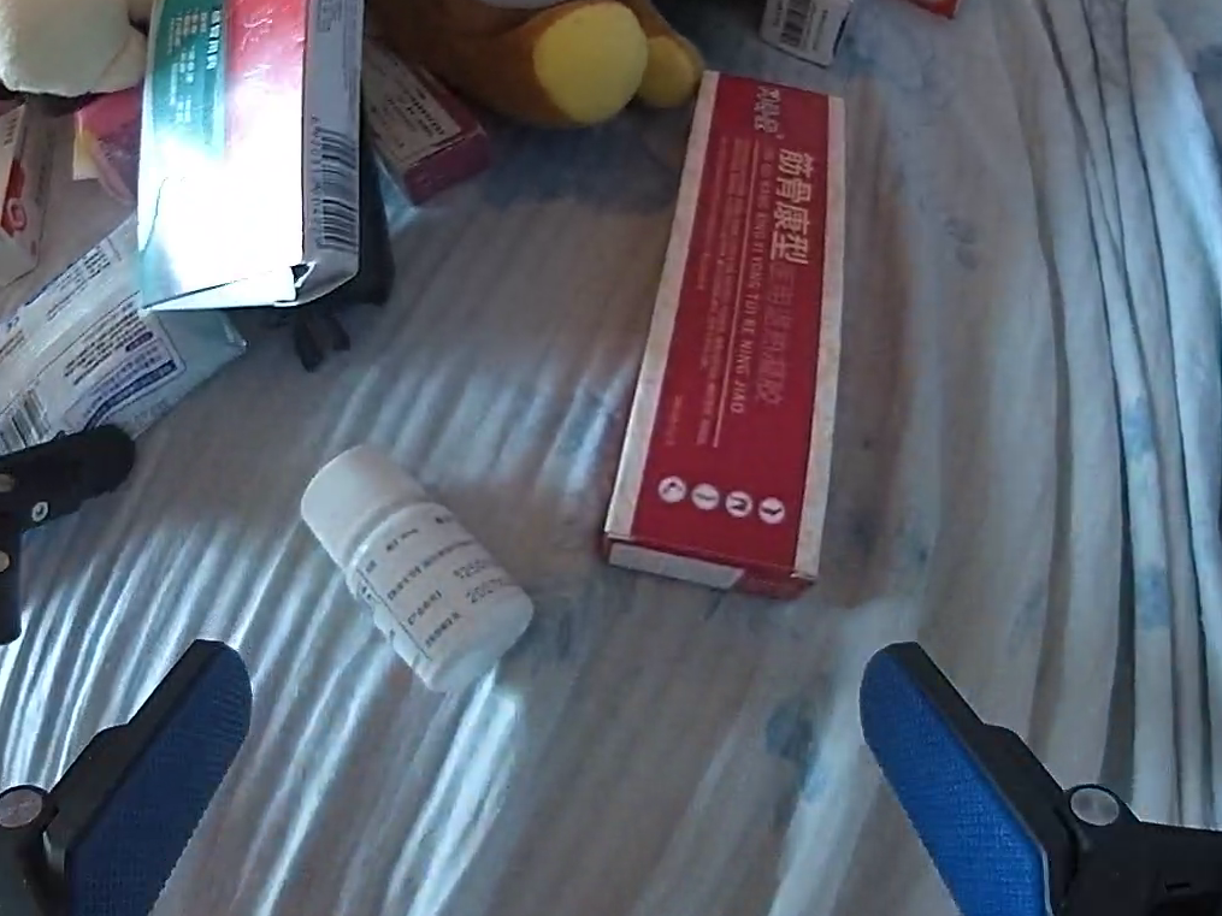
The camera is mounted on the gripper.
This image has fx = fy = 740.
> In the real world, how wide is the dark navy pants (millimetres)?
I can't spot any dark navy pants.
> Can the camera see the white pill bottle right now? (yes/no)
Yes
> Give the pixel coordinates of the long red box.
(741, 320)
